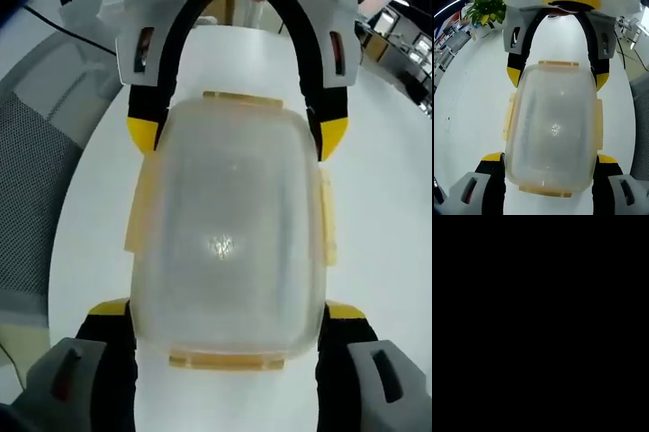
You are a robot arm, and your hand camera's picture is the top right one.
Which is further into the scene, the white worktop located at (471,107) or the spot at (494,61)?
The spot at (494,61)
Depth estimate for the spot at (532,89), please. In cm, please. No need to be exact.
About 13 centimetres
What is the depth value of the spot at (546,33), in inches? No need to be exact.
About 12 inches
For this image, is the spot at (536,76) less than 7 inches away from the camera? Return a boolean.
True
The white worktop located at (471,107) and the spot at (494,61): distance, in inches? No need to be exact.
About 7 inches
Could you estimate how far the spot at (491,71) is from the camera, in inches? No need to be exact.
About 10 inches
